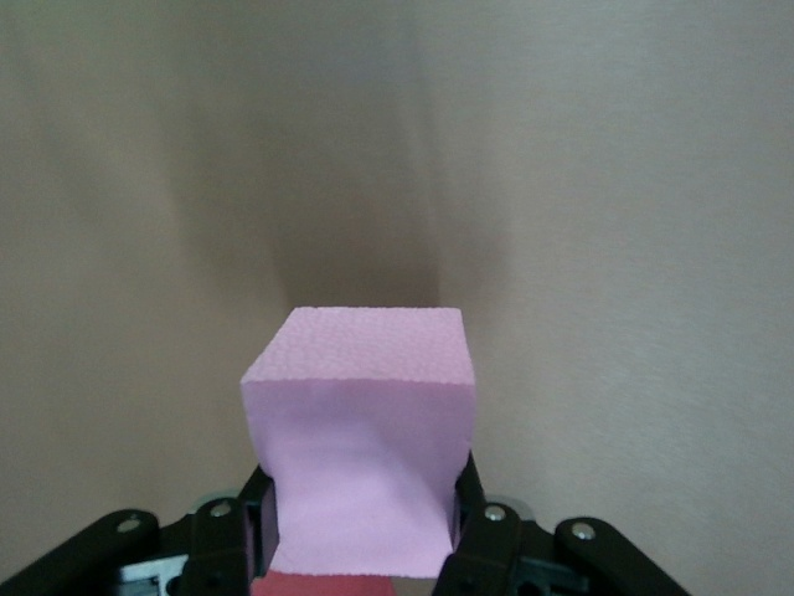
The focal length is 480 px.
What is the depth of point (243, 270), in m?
0.23
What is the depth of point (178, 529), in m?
0.12
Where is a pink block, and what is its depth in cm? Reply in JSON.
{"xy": [360, 394], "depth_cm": 12.2}
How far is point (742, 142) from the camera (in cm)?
17.4
